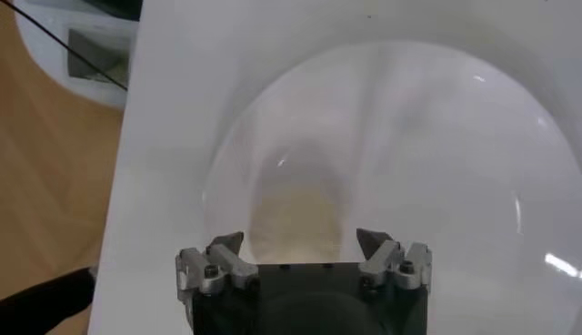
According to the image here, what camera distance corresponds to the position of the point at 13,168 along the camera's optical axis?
1033mm

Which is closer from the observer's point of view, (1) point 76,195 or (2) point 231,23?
(2) point 231,23

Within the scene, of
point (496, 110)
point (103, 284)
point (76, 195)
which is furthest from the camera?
point (76, 195)

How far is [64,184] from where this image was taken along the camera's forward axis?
3.381ft

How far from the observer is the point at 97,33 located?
78.3 cm

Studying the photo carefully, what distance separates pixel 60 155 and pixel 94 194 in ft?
0.585

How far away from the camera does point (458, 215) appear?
0.865 ft

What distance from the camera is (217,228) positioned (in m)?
0.257

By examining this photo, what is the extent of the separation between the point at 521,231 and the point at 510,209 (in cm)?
2.1

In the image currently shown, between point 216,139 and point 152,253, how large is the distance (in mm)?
123

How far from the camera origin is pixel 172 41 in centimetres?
27.2

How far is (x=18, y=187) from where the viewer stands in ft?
3.398

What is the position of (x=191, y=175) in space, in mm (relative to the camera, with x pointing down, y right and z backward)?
(2, -94, -276)

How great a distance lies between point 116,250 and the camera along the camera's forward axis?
0.281 metres

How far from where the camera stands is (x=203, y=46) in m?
0.271

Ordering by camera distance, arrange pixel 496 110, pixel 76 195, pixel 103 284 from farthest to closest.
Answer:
pixel 76 195 → pixel 103 284 → pixel 496 110

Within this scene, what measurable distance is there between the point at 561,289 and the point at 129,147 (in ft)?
1.326

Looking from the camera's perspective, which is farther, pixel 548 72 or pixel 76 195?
pixel 76 195

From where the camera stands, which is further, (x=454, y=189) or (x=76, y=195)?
(x=76, y=195)

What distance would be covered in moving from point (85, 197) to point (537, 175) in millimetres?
1216

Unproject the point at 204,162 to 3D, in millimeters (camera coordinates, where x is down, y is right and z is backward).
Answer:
(-10, -82, -276)

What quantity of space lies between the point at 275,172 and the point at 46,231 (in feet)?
3.833

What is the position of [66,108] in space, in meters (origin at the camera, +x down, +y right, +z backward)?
(-0.220, -0.777, -1.018)
